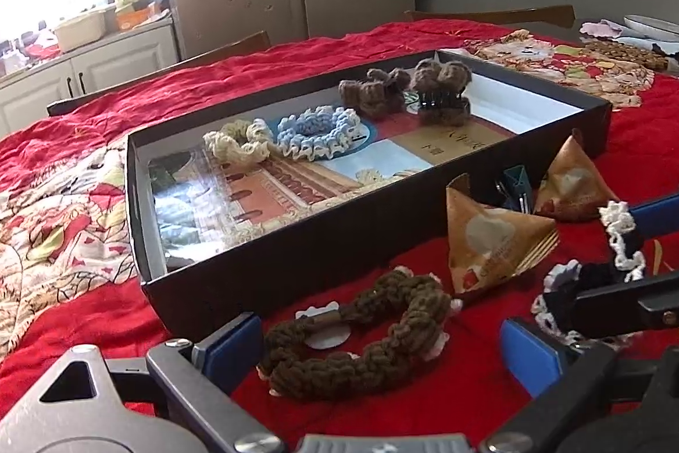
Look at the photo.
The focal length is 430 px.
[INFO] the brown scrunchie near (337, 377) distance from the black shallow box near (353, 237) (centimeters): 7.0
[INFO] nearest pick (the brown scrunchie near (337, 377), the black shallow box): brown scrunchie
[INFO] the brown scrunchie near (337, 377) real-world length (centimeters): 7.5
